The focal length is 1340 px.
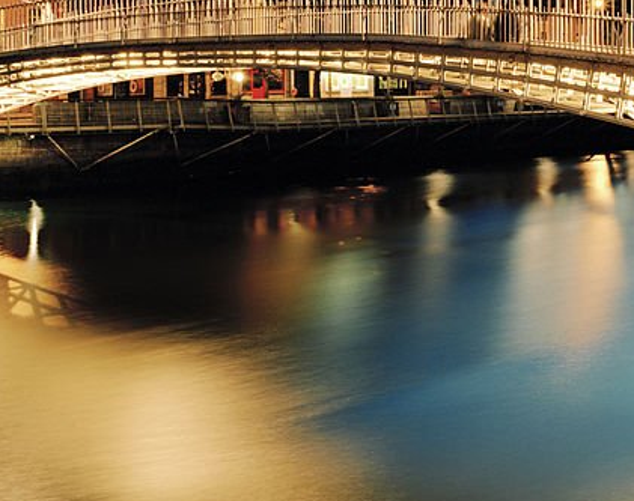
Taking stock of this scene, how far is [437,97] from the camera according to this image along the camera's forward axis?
2054 inches

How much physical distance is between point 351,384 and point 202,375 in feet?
6.81

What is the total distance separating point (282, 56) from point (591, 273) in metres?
7.54

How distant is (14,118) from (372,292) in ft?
66.9

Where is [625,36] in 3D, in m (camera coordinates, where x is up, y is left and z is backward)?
(2.86, -4.11, -17.60)

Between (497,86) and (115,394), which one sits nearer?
(115,394)

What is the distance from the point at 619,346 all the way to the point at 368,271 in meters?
8.81

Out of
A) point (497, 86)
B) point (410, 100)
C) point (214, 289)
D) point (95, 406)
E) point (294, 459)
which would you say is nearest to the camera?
point (294, 459)

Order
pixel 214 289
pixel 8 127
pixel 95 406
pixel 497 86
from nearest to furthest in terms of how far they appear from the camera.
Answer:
pixel 95 406 → pixel 497 86 → pixel 214 289 → pixel 8 127

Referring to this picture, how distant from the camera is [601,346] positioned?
19350 millimetres

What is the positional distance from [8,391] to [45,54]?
13.6 m

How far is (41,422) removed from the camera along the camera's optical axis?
16.0 metres

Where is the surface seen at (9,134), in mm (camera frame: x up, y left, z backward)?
(3461, 9057, -41589)

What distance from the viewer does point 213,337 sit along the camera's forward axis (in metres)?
20.8

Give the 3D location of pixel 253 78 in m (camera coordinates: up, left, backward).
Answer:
(7.12, 2.57, -56.54)

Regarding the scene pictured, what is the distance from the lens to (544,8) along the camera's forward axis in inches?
740

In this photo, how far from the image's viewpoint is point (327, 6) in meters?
22.4

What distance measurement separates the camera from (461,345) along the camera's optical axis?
783 inches

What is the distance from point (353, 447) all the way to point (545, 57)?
6937 millimetres

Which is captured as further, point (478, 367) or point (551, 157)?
point (551, 157)

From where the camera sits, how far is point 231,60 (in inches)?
1035

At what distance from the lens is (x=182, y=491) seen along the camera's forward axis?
12.7 metres

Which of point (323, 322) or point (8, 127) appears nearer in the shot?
point (323, 322)
